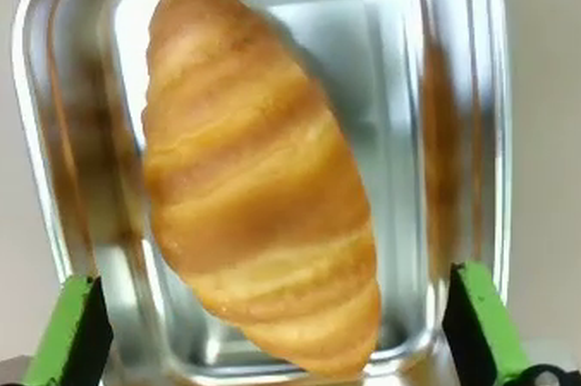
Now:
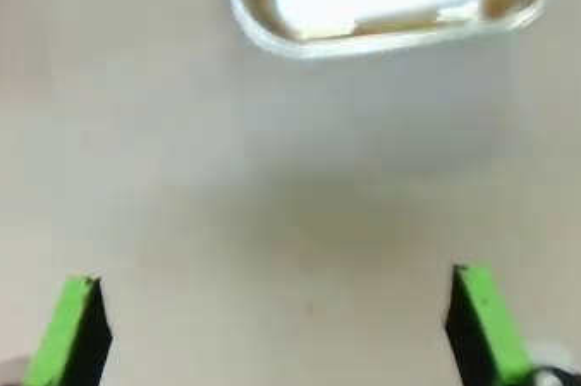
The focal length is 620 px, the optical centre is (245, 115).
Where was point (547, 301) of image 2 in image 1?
out of view
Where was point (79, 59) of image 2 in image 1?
out of view
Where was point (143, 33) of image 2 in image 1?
hidden
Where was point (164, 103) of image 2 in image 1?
out of view
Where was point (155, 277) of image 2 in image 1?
out of view
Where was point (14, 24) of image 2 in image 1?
out of view
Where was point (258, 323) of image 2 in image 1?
out of view
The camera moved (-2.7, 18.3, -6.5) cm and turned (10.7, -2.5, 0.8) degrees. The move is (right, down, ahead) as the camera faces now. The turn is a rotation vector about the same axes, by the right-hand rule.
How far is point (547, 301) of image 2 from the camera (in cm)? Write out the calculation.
In image 1: out of view, so can't triangulate
Depth by eye ≈ 27.8 cm
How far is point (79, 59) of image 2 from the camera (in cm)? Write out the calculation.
In image 1: out of view, so can't triangulate
Depth by eye ≈ 28.7 cm
